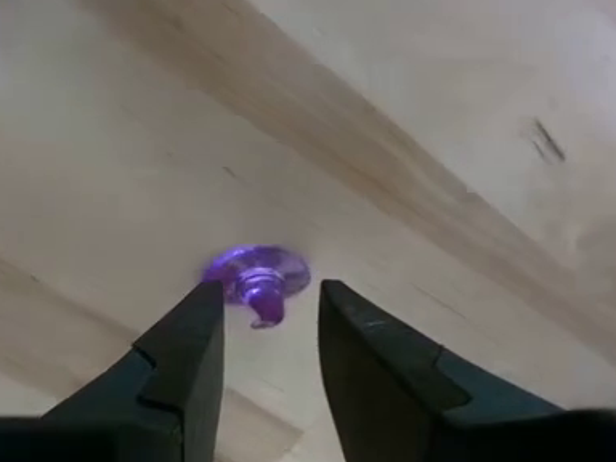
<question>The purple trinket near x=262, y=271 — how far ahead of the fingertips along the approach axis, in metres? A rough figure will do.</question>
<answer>0.01 m.</answer>
